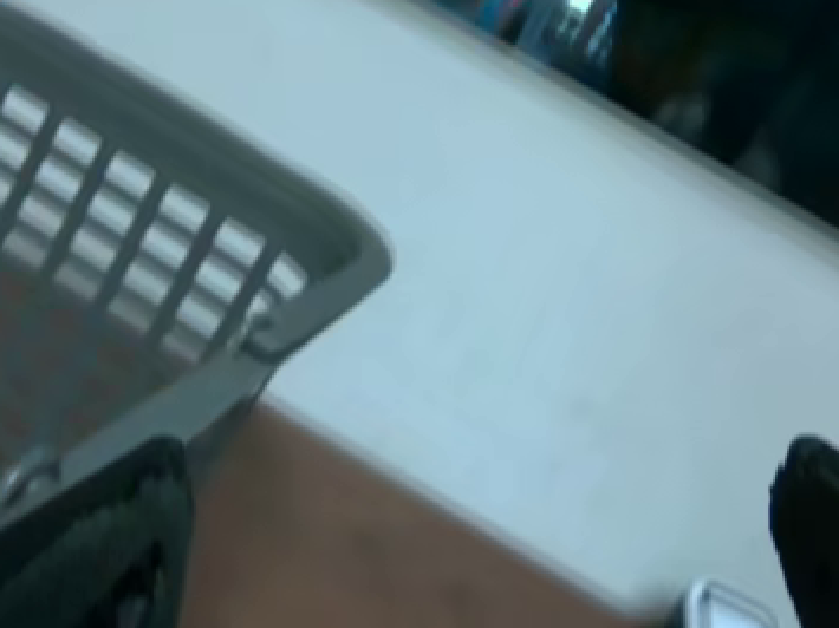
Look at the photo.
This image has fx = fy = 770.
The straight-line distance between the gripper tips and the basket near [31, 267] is 407 millimetres.
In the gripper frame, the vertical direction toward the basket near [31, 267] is down.
